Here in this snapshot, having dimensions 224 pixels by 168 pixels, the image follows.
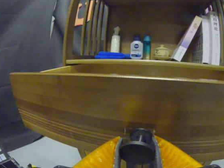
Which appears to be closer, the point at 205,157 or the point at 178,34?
the point at 205,157

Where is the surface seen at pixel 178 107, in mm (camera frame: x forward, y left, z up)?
(120, -69, -29)

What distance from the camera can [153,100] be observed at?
0.126 m

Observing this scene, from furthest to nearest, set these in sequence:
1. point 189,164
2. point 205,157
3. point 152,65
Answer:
1. point 152,65
2. point 205,157
3. point 189,164

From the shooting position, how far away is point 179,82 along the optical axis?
0.373ft

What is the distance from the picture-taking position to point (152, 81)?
122 millimetres

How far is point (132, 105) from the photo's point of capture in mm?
134

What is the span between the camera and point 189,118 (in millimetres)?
119

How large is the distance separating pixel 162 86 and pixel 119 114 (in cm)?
5.9

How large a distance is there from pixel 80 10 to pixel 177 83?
1.239m

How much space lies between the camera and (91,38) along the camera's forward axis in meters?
0.576

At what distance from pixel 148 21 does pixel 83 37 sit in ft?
1.221

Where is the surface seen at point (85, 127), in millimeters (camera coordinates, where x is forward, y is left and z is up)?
(161, 38, -65)

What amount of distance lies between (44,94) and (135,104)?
12.9 centimetres

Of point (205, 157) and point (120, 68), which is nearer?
point (205, 157)

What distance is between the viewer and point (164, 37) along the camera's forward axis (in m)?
0.587

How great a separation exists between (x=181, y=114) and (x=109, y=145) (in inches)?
3.40

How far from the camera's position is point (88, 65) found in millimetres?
392

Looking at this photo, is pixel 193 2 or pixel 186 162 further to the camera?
pixel 193 2

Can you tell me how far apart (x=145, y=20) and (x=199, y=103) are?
65.1cm

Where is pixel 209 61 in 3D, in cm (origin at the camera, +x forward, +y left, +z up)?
(39.5, -38.0, 10.7)

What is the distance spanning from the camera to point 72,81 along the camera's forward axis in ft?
0.483

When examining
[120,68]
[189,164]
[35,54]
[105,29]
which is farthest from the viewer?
[35,54]
